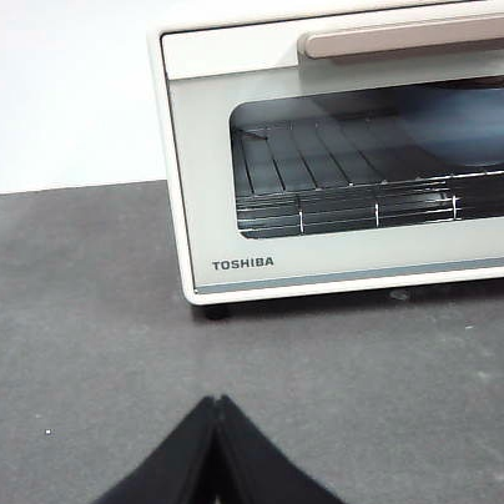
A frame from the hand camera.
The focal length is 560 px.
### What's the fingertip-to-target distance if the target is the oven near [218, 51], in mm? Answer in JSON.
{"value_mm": 256}

